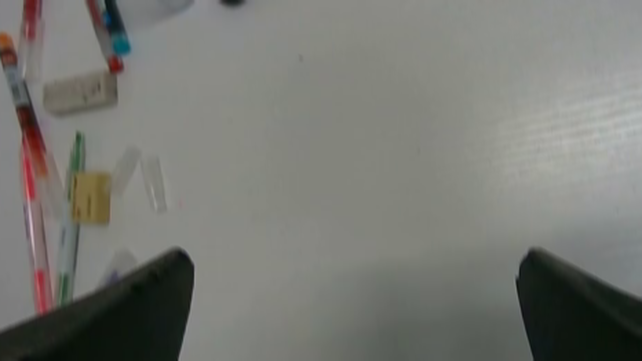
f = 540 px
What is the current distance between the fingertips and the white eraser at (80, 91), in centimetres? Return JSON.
{"value_cm": 27}
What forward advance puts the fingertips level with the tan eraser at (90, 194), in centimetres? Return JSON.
{"value_cm": 13}
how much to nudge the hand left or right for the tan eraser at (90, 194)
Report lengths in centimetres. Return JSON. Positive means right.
{"right_cm": -16}
